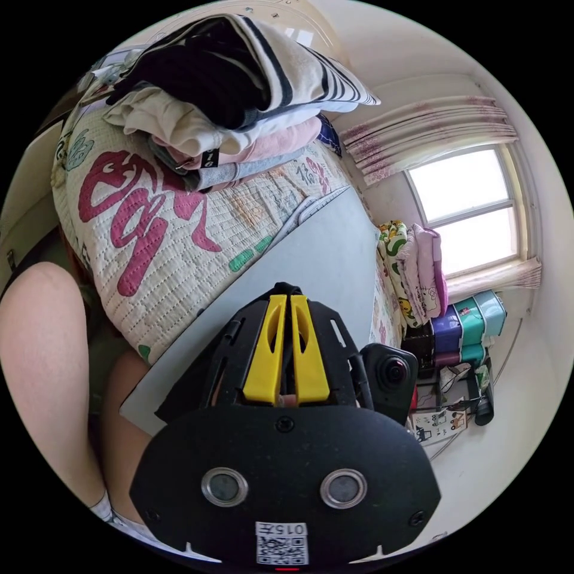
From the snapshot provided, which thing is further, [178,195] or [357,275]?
[357,275]

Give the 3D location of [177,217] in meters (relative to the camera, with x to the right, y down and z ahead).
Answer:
(-0.157, -0.104, 0.192)

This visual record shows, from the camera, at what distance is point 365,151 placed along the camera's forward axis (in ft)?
4.432

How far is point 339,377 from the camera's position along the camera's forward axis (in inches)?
2.55

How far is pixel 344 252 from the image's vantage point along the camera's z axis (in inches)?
24.45

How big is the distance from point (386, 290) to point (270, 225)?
124.4cm

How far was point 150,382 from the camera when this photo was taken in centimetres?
12.8

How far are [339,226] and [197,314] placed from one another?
644mm

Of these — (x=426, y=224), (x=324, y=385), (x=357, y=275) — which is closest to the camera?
(x=324, y=385)

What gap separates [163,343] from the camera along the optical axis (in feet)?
0.534

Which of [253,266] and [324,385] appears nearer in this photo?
[324,385]

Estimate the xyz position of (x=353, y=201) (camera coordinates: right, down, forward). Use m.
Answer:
(0.474, -0.658, 1.073)

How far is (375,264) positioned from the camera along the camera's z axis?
1.063m

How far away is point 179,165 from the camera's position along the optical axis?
174 mm

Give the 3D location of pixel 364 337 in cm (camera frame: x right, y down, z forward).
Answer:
(29.7, 17.8, 60.8)

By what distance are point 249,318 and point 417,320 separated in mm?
1954

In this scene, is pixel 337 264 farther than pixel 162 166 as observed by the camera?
Yes

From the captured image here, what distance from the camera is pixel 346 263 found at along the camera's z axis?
2.007 feet

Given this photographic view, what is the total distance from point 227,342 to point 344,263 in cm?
58.2

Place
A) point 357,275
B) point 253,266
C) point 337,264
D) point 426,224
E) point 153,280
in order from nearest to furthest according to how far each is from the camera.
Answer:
1. point 153,280
2. point 253,266
3. point 337,264
4. point 357,275
5. point 426,224

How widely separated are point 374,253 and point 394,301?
0.634 metres

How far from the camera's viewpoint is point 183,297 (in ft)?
0.607

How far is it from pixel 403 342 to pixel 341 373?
224.8 cm
